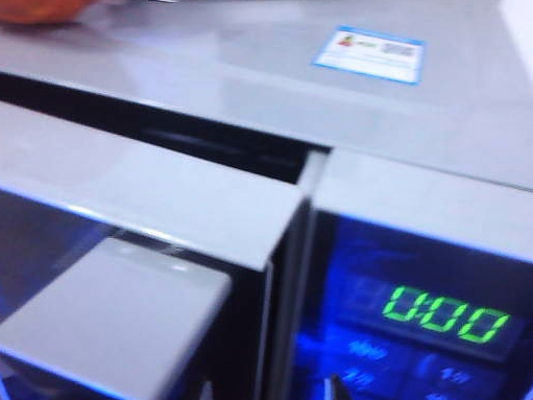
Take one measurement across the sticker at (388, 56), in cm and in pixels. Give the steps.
Real size: about 4.4 cm
Edge pixels: (327, 44), (422, 63)
Size in pixels = sqrt((422 - 327)^2 + (63 - 44)^2) = 97 px
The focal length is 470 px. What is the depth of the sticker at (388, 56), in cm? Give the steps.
Depth = focal length * real size / size in pixels = 470 * 4.4 / 97 = 21.3 cm
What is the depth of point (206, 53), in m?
0.194
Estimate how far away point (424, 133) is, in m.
0.160
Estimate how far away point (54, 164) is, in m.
0.123
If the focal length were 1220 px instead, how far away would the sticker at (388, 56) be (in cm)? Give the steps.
Depth = focal length * real size / size in pixels = 1220 * 4.4 / 97 = 55.3 cm
